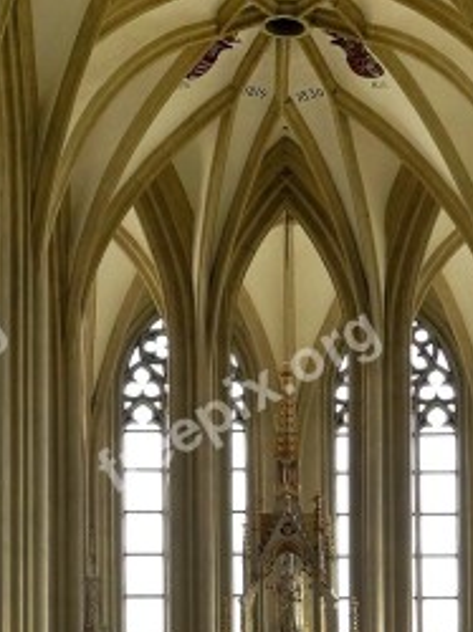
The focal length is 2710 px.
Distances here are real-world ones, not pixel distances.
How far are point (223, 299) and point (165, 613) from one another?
213 inches

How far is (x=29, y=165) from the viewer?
3751 cm

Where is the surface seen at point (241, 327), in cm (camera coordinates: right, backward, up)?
(9, -4844, -20)

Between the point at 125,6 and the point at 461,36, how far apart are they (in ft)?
15.6

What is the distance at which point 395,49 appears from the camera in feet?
135

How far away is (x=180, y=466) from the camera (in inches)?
1811

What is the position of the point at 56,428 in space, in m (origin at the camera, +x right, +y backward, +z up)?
(-2.76, -41.74, -1.73)

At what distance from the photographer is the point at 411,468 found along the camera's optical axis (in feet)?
151

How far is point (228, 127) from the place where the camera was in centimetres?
4468

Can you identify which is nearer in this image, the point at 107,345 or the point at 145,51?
the point at 145,51

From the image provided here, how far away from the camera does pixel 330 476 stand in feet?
154

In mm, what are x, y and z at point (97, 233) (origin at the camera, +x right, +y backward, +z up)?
(-2128, -41763, 1254)

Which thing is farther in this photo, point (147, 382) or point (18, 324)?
point (147, 382)

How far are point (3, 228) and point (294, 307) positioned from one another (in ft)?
41.9

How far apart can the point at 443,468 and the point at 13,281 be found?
493 inches

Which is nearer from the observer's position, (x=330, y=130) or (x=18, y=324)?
(x=18, y=324)

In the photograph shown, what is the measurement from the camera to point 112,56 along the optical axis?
40228 mm

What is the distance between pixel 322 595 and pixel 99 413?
6.47 m

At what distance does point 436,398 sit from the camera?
47465 millimetres

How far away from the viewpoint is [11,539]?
117ft

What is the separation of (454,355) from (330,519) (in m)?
3.97
